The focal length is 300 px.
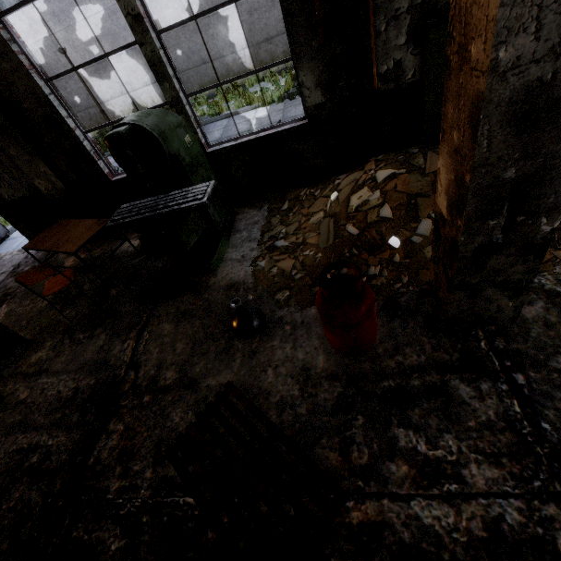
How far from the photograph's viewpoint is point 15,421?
3458 millimetres

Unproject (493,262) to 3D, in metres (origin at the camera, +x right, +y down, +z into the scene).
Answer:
(1.49, -0.13, 2.07)

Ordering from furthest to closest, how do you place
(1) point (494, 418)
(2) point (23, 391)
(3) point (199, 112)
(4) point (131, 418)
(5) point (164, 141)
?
1. (3) point (199, 112)
2. (2) point (23, 391)
3. (5) point (164, 141)
4. (4) point (131, 418)
5. (1) point (494, 418)

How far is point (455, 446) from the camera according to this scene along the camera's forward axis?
2.11m

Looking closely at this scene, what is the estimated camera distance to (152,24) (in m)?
3.85

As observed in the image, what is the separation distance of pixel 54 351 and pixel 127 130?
3149 millimetres

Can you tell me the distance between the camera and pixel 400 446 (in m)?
2.20

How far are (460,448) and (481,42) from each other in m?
2.39

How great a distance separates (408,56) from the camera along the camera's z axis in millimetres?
3672

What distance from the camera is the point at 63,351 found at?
4072 mm

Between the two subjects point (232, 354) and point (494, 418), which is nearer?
point (494, 418)

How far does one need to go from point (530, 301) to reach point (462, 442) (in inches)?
56.8

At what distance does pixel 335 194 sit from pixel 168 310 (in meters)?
2.80

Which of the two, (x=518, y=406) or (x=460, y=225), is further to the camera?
(x=518, y=406)

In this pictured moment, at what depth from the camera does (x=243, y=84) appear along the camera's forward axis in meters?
12.8

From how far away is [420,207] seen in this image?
329 centimetres

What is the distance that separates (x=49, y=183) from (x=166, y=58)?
311 cm

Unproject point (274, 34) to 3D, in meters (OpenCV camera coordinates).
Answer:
(-0.22, -9.66, 11.50)

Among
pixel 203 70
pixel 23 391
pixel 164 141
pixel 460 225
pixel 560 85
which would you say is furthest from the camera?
pixel 203 70

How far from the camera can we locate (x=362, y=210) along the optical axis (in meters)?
3.61

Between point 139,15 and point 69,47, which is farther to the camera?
point 69,47

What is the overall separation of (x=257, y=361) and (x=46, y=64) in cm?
1712

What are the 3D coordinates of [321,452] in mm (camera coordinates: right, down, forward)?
(317, 1340, 2326)
